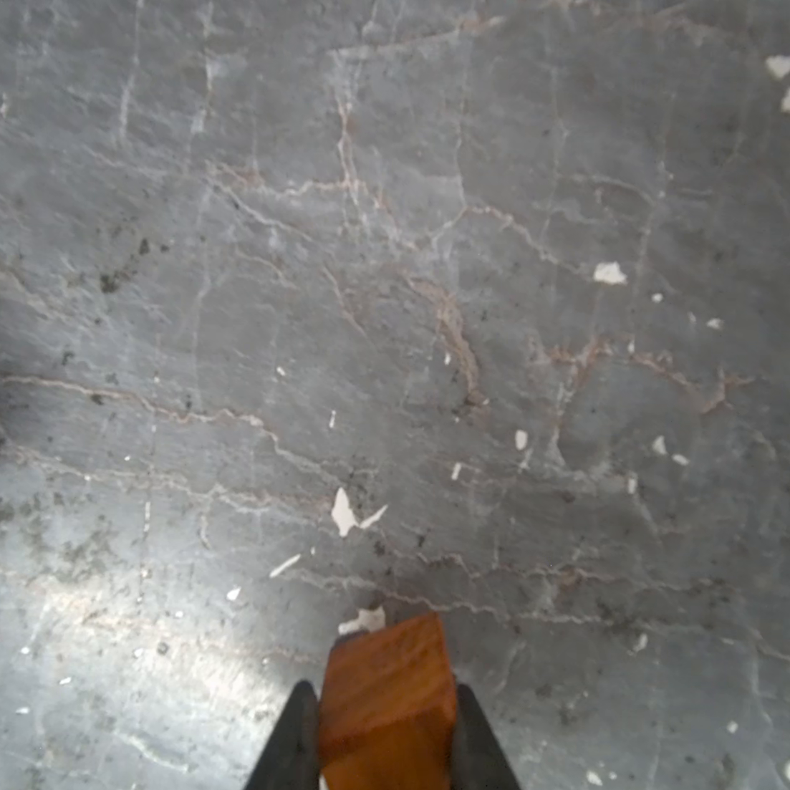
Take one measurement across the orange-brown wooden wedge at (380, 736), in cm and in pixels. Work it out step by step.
Physical size ~ 2.2 cm
Endpoints: (319, 736), (450, 736)
Size in the image = 450 - 319 = 131 px
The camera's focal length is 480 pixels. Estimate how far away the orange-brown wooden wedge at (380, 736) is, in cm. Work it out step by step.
Depth = focal length * physical size / size in the image = 480 * 2.2 / 131 = 8.1 cm
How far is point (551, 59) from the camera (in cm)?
9.9
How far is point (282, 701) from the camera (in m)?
0.110
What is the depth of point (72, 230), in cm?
9.9
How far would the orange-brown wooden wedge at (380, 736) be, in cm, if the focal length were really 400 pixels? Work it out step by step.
Depth = focal length * physical size / size in the image = 400 * 2.2 / 131 = 6.7 cm
